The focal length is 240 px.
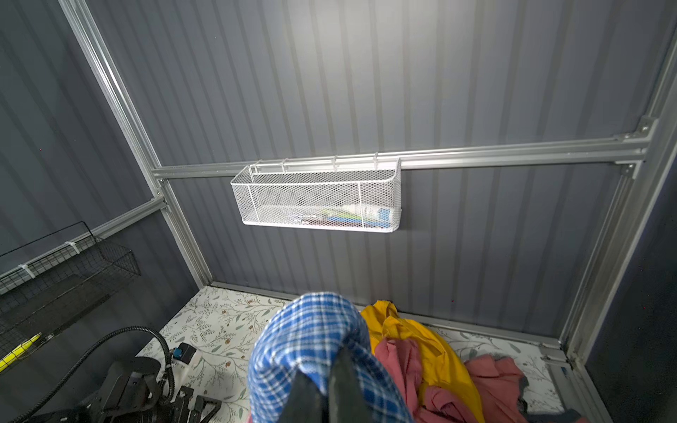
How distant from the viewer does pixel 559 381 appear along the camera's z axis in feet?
1.699

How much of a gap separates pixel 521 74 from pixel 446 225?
0.303m

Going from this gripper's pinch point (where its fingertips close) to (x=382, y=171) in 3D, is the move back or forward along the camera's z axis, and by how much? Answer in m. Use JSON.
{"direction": "forward", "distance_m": 0.446}

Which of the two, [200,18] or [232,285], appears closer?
[200,18]

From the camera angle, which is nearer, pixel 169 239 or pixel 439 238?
pixel 439 238

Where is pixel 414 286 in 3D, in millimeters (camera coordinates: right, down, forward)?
(251, 217, 680)

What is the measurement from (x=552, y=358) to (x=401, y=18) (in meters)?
0.774

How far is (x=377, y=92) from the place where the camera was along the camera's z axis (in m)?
0.492

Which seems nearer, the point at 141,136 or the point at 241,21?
the point at 241,21

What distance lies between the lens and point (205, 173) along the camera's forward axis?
0.742 m

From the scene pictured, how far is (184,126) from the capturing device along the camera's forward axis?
2.329ft

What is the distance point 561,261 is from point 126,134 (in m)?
1.214

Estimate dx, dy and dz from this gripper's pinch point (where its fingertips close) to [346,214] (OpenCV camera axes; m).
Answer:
(0.043, -0.032, 0.427)

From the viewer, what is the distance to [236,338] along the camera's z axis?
741 mm

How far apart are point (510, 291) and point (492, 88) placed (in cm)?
45.2

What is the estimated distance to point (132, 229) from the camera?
2.551 ft

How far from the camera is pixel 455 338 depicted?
620mm

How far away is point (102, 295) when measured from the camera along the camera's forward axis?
1.956 feet

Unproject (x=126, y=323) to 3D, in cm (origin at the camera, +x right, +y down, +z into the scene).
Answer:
(-64.3, 35.4, 76.2)

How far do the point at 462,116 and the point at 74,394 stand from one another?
45.78 inches

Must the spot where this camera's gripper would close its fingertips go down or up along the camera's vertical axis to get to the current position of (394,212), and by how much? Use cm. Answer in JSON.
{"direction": "up", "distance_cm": 3.8}

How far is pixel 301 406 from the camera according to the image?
59 millimetres

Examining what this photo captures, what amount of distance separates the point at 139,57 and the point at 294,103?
1.572 feet

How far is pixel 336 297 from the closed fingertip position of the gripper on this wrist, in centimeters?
1.6

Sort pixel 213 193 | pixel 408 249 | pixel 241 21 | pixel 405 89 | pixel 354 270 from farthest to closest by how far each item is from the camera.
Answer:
pixel 213 193 > pixel 354 270 > pixel 408 249 > pixel 241 21 > pixel 405 89

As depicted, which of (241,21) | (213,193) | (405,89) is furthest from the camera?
(213,193)

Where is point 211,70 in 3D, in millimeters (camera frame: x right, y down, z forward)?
(-291, -320, 599)
